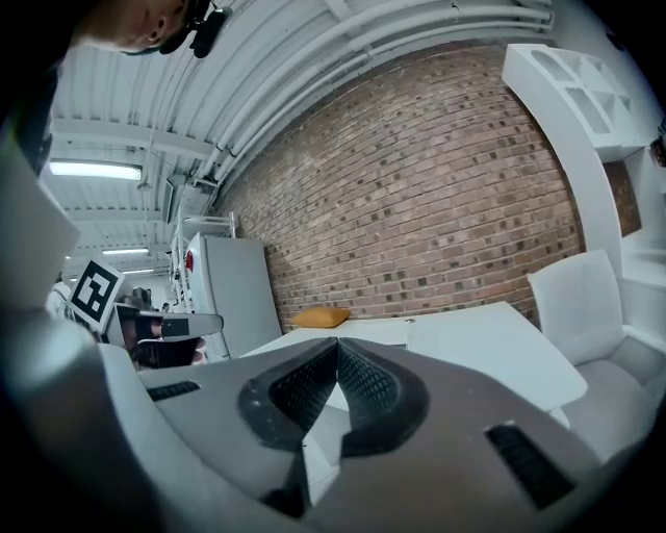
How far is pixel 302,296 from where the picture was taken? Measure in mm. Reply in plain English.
The distance from the camera to pixel 302,296 is 1220 mm.
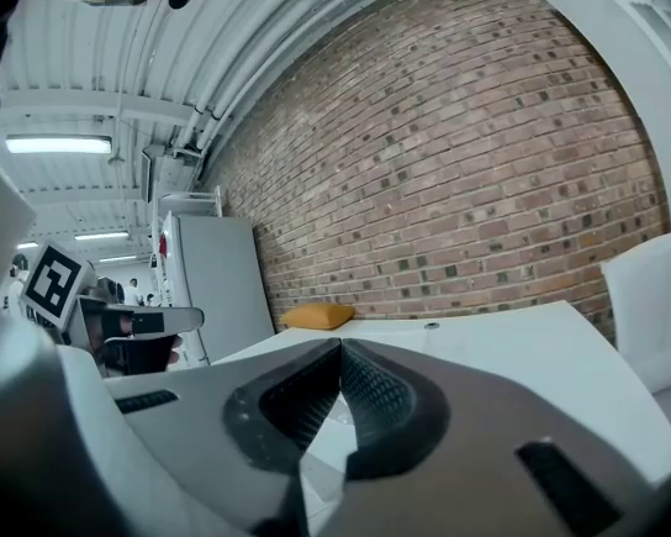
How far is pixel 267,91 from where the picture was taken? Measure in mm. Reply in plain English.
The distance from the camera to pixel 267,91 is 1107 mm.
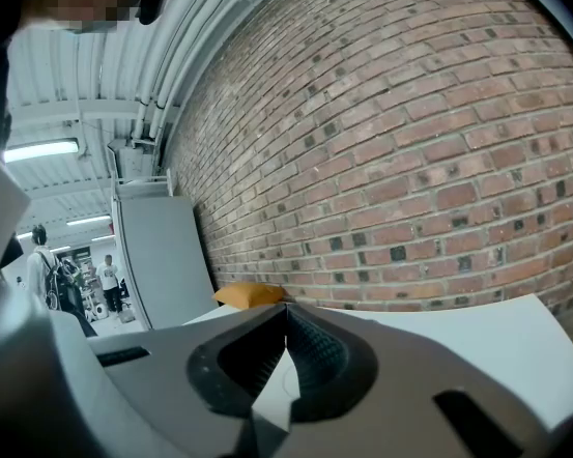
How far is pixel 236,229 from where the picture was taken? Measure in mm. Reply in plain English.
The distance from the camera to pixel 236,229 is 847 mm.
